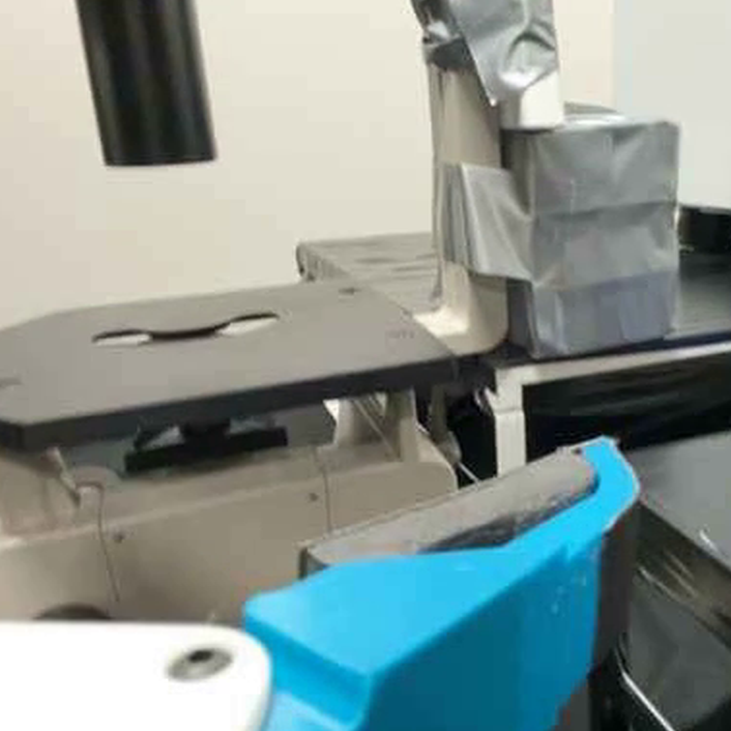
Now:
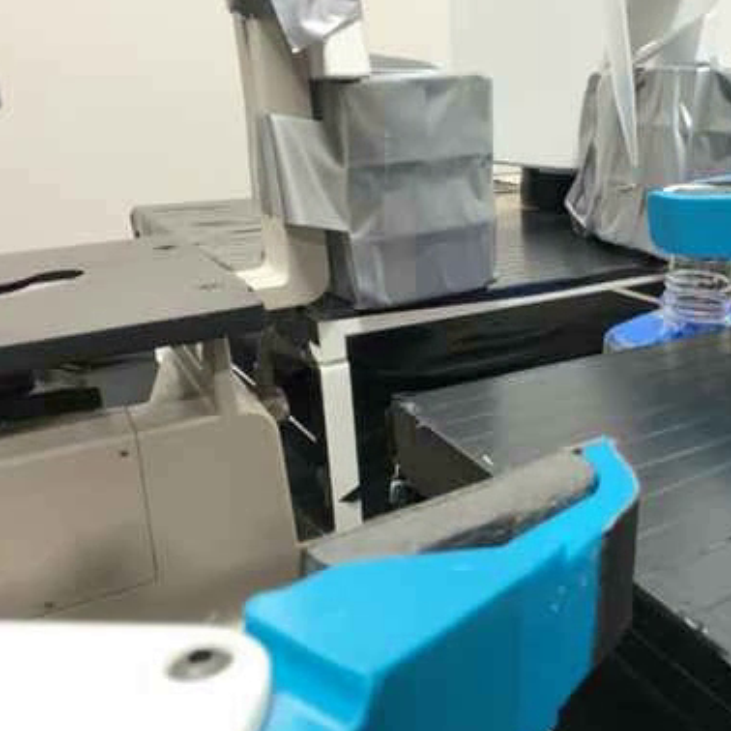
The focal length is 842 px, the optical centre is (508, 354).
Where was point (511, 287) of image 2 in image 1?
[689, 336]
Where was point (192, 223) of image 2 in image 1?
[356, 260]
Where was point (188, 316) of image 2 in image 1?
[382, 367]
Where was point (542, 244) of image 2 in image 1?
[711, 289]
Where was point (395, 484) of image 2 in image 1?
hidden
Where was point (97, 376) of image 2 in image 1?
[285, 415]
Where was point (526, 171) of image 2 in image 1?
[685, 210]
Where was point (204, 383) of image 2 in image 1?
[385, 428]
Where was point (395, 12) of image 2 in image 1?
hidden
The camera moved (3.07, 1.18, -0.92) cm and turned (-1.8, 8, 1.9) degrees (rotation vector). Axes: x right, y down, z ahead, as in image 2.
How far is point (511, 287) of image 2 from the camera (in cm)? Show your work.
Same point in image 1: (689, 336)
Lens distortion: small
With the camera's turn undone = (689, 336) rotated by (1.8, -8, -1.9) degrees = (568, 306)
Parallax in x = 568 - 511 = 57 px
Pixels from centre = 568 - 508 = 60 px
Depth = (focal length * move right - pixels from centre * move ahead) / parallax = (842 * 3.07 - 60 * (-0.92)) / 57 = (2584.94 - (-55.2)) / 57 = 2640.14 / 57 = 46.3 cm
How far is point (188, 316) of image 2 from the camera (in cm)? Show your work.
Same point in image 1: (382, 367)
Lens distortion: small
With the camera's turn undone = (382, 367) rotated by (1.8, -8, -1.9) degrees = (259, 347)
Parallax in x = 259 - 188 = 71 px
Pixels from centre = 259 - 508 = -249 px
Depth = (focal length * move right - pixels from centre * move ahead) / parallax = (842 * 3.07 - (-249) * (-0.92)) / 71 = (2584.94 - 229.08) / 71 = 2355.86 / 71 = 33.2 cm
